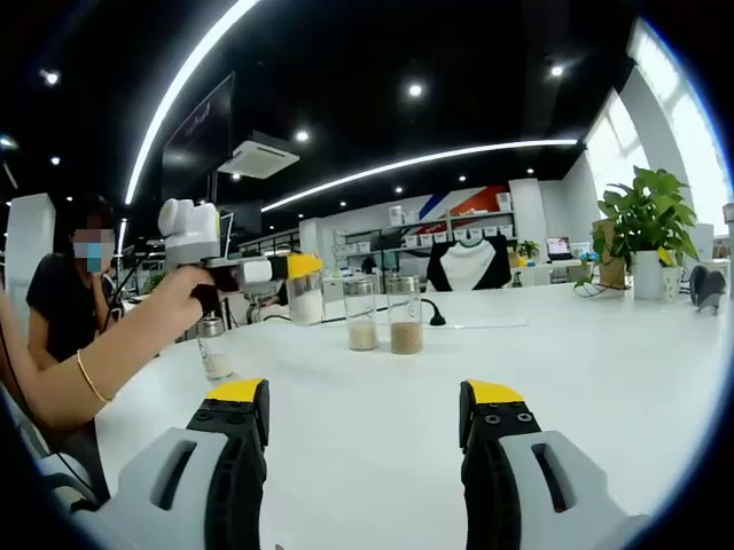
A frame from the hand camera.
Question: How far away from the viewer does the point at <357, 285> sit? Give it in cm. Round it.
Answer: 40

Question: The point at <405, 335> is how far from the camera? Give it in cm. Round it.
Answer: 37

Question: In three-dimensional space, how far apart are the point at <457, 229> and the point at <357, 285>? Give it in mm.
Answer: 5009

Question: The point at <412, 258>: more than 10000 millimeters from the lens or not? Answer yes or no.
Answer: no

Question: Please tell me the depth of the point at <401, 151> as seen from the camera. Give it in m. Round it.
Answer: 3.83

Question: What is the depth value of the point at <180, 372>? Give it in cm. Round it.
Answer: 29

